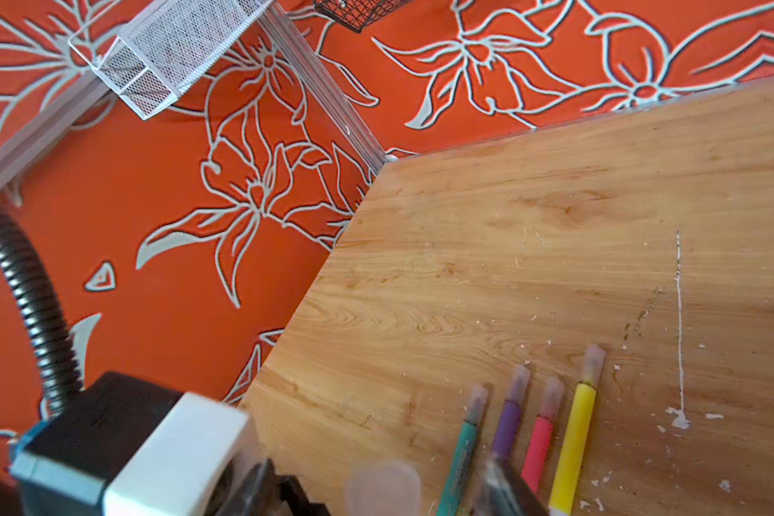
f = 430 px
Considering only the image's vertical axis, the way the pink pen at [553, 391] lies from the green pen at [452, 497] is up.
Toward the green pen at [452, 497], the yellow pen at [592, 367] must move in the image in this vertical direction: down.
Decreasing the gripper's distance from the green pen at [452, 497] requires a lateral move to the right.
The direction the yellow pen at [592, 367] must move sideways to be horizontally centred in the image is left.
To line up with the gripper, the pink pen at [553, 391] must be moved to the left in this image.
